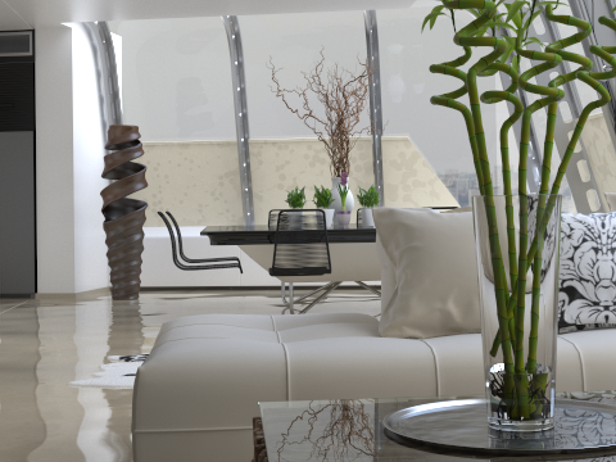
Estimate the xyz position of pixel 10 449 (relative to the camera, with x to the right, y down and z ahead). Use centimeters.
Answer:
(-115, 85, 450)

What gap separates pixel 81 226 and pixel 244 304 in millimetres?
2446

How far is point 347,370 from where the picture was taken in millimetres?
3484

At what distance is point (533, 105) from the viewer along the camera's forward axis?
246 centimetres

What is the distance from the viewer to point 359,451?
2336 mm

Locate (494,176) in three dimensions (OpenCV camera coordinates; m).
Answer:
(2.12, -0.62, 12.84)

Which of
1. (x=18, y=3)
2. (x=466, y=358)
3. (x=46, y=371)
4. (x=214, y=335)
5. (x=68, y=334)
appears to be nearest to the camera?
(x=466, y=358)

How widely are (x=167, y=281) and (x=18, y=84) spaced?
109 inches

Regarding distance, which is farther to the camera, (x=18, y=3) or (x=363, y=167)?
(x=363, y=167)

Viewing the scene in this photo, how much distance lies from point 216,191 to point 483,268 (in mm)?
10953

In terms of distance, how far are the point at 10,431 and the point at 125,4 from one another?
6736mm

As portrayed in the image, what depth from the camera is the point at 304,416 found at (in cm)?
273

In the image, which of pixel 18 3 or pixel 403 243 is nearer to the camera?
pixel 403 243

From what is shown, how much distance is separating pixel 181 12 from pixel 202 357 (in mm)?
8286

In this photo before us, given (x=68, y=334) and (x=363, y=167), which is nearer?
(x=68, y=334)

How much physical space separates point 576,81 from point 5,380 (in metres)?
6.40

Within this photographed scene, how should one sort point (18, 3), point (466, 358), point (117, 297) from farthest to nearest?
point (117, 297) → point (18, 3) → point (466, 358)

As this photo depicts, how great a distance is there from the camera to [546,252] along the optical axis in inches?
97.6

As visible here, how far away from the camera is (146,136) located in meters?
13.4

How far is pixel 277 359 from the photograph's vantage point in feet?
11.5

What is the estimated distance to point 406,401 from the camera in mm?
2920

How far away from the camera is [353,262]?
915 centimetres

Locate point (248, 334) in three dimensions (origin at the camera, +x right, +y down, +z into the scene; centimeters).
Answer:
(-21, 36, 404)
